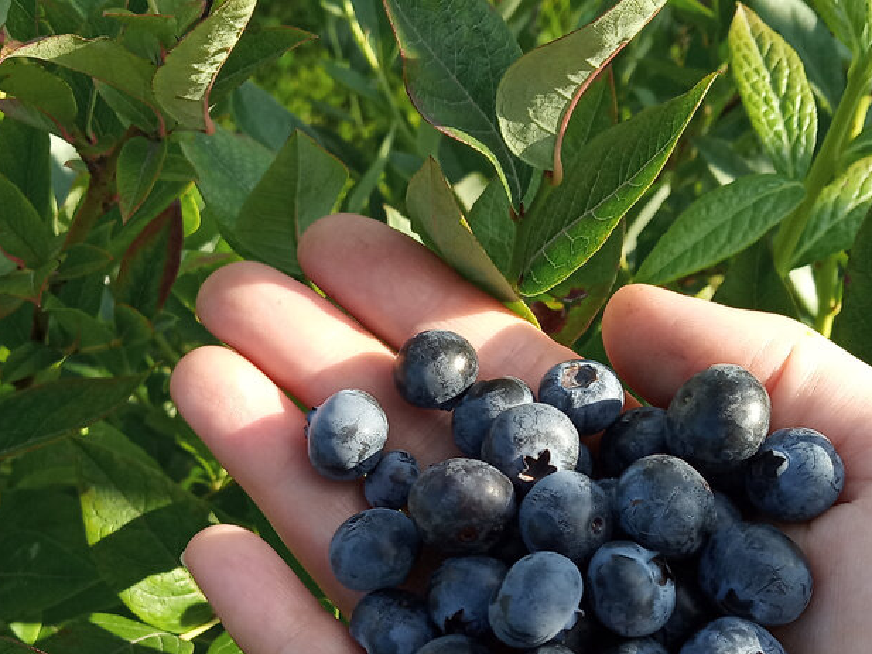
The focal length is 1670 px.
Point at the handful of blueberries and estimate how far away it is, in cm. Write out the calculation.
Position in the image: (575, 554)
Opposite edges: (311, 462), (810, 589)
Size in pixels = √((810 − 311)² + (589 − 462)²) = 515 px
Actual size ≈ 8.0 cm
Depth = focal length × actual size / size in pixels = 1670 × 8.0 / 515 = 25.9 cm
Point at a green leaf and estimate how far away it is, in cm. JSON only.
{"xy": [448, 51], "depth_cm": 23.6}
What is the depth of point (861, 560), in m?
0.258
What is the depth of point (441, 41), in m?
0.235
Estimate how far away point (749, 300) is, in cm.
27.7
